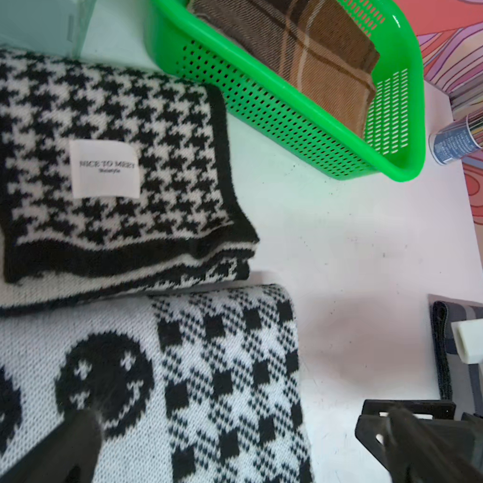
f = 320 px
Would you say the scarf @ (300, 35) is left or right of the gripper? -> Right
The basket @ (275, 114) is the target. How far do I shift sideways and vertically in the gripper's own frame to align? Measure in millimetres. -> 40 mm to the right, 57 mm up
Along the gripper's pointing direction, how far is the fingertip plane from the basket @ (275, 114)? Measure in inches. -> 11.9 in
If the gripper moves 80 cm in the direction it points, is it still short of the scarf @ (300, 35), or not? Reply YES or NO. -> NO
